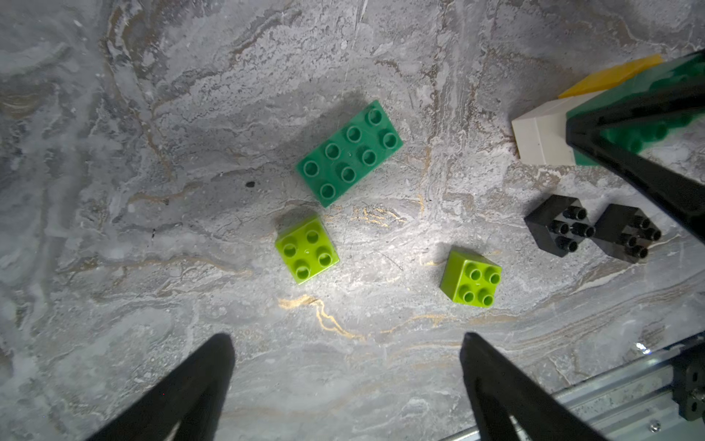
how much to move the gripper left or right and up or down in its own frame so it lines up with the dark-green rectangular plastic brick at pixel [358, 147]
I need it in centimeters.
right 0.6 and up 5.3
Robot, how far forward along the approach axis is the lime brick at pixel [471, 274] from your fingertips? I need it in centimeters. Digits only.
7.6
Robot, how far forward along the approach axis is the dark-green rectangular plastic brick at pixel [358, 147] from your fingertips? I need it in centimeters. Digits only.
8.6
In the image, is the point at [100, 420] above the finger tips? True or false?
false
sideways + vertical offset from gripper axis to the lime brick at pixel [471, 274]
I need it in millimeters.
right 87 and down 29
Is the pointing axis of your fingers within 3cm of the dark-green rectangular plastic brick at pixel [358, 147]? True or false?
false
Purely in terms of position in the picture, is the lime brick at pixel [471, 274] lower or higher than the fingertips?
higher
